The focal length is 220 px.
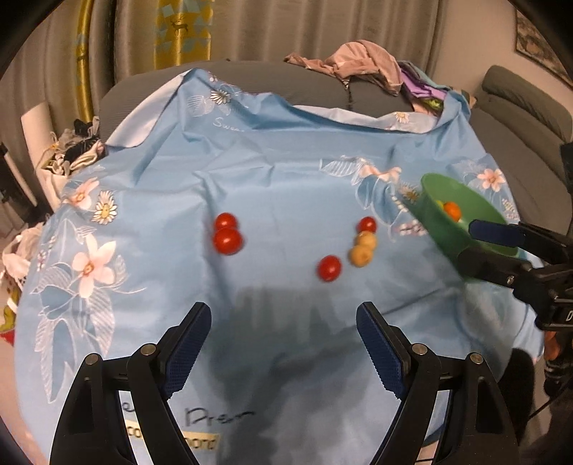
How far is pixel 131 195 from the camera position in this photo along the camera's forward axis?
25.9 centimetres

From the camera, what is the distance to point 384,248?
27.2cm

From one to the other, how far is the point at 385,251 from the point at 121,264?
331mm

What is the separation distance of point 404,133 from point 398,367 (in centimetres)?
74.3

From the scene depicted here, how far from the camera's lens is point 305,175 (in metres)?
0.347

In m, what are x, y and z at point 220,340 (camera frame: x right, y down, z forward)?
(-0.056, 0.082, 0.172)

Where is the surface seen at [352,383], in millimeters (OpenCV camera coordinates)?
(56, 116, 152)

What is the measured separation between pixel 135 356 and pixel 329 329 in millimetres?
169

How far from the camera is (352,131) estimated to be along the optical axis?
58.8cm

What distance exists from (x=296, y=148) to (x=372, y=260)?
0.307 meters

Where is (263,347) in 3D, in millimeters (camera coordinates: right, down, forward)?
(-19, 88, 175)

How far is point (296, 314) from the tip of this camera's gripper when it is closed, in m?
0.078

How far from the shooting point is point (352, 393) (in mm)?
146

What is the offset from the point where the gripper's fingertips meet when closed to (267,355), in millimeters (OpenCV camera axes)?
(-15, 58, 39)

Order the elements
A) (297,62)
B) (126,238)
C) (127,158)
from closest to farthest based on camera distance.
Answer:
(126,238) → (127,158) → (297,62)

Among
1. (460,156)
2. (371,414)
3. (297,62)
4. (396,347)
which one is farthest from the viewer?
(460,156)

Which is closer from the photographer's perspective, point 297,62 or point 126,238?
point 126,238

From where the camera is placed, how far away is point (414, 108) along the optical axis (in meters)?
0.597

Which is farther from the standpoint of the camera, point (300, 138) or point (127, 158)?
point (300, 138)

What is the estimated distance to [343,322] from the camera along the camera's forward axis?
0.653ft

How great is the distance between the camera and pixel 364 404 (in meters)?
0.140

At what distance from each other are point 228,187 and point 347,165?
0.209 m

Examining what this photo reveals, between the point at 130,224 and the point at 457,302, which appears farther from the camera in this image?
the point at 130,224

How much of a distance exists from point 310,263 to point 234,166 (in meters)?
0.192

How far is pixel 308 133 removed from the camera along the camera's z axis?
53.0 cm

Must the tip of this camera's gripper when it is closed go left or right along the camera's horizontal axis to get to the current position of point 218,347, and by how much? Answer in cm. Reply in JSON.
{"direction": "left", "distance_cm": 5.7}

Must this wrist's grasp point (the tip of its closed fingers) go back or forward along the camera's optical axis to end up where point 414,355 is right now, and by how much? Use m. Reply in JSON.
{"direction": "back", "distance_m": 0.066}
